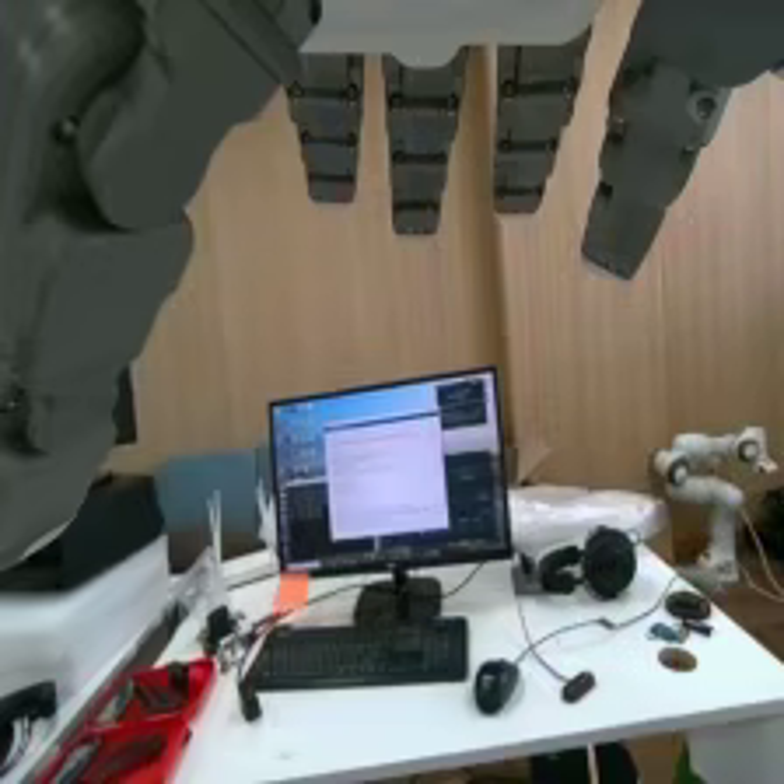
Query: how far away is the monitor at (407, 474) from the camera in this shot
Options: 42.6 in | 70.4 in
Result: 42.6 in
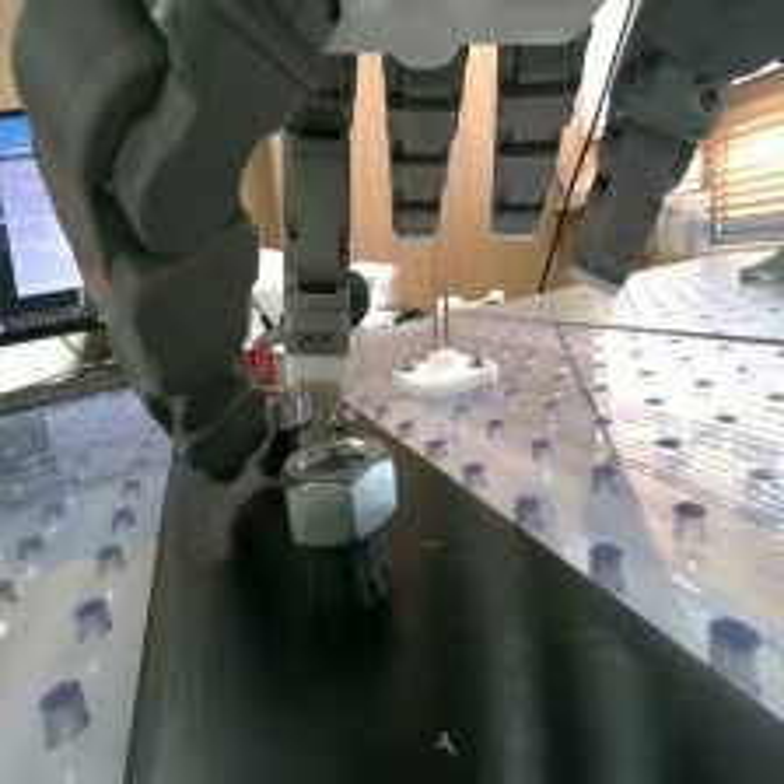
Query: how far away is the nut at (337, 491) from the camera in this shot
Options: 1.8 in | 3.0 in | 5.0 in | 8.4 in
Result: 3.0 in
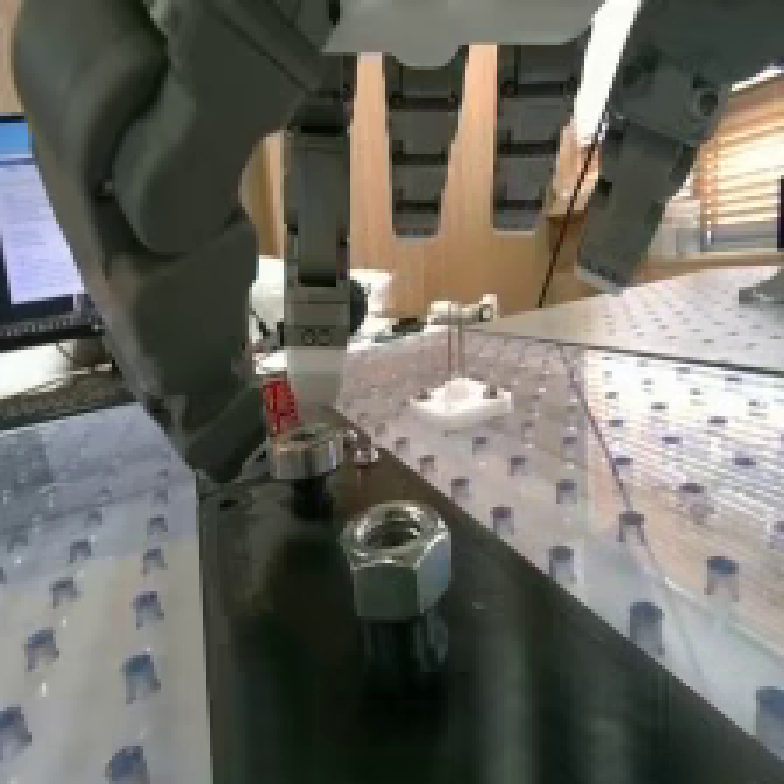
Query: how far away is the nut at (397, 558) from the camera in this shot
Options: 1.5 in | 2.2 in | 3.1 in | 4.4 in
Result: 3.1 in
